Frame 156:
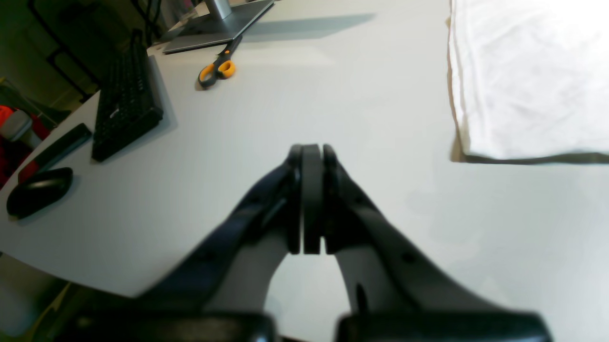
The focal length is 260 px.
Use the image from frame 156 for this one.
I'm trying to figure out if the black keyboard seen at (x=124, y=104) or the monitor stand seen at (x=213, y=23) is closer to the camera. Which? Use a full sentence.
Comparing the black keyboard seen at (x=124, y=104) and the monitor stand seen at (x=213, y=23), the smaller distance from the camera belongs to the black keyboard.
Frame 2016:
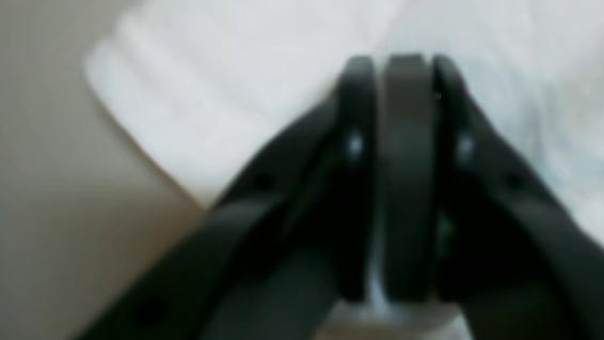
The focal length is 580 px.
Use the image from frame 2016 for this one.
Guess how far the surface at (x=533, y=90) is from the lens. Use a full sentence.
The distance between the camera and the surface at (x=533, y=90) comes out to 0.131 meters.
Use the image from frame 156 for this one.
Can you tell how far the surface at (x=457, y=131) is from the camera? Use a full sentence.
The surface at (x=457, y=131) sits 0.255 meters from the camera.
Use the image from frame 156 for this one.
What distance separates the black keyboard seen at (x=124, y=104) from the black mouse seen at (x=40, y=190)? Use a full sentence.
As the crow flies, the black keyboard seen at (x=124, y=104) to the black mouse seen at (x=40, y=190) is 0.187 meters.
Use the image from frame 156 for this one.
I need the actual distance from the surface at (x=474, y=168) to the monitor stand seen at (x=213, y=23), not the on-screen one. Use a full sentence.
Measured point to point, the surface at (x=474, y=168) and the monitor stand seen at (x=213, y=23) are 0.751 meters apart.
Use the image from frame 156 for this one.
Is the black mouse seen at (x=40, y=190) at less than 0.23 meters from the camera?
Nope
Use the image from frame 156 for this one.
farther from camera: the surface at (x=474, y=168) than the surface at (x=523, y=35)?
Nope
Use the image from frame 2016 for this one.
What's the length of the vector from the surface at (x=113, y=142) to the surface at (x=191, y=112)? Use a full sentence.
The actual distance between the surface at (x=113, y=142) and the surface at (x=191, y=112) is close to 0.025 meters.
